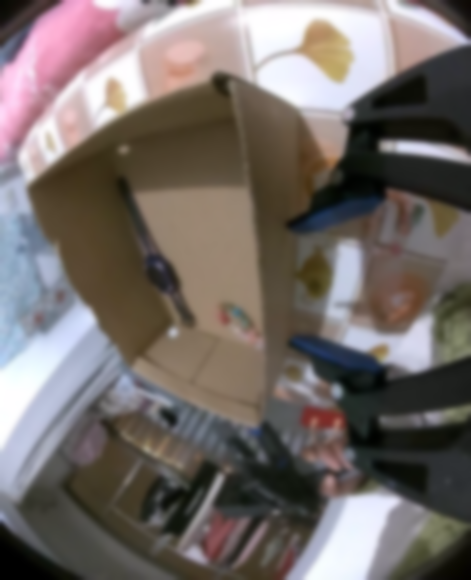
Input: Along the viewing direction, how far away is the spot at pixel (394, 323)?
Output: It's roughly 17.8cm from the lens.
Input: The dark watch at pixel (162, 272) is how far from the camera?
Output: About 26.7cm.
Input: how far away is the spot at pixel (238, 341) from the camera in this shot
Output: It's roughly 32.6cm from the lens.
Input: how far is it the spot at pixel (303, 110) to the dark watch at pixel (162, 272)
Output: Approximately 23.2cm.
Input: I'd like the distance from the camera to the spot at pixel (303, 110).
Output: Approximately 10.8cm.
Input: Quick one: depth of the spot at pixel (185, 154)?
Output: Looks like 16.5cm.
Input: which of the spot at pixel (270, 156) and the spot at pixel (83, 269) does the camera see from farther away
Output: That's the spot at pixel (83, 269).
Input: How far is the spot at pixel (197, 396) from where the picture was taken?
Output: Estimated at 27.6cm.
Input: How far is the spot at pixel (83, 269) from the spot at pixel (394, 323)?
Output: Roughly 33.0cm.
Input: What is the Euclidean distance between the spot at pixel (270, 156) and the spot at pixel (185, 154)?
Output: roughly 11.2cm
